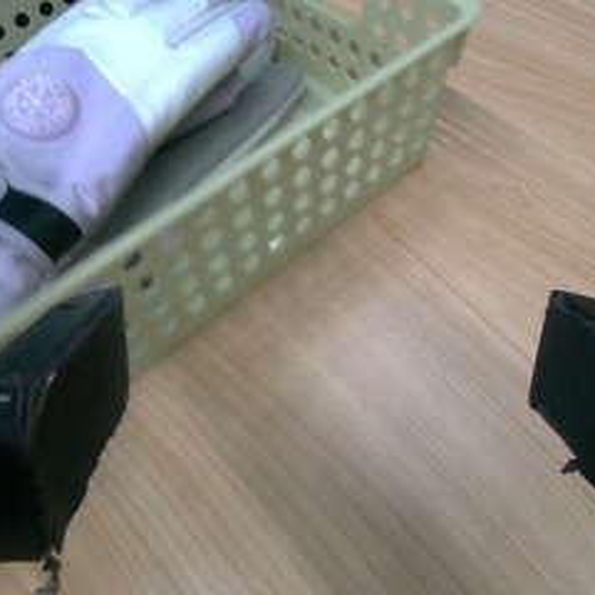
The depth of the round embossed badge is 0.224 metres.
The true width of the round embossed badge is 0.029 metres.
